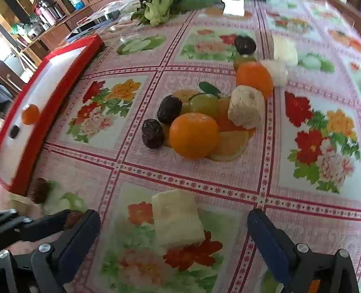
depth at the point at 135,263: 10.8 centimetres
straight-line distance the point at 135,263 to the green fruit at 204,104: 13.6 centimetres
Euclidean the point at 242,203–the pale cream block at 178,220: 4.9 centimetres
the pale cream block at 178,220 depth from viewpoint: 9.7 centimetres
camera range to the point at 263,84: 12.5 centimetres
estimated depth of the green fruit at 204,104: 13.6 centimetres
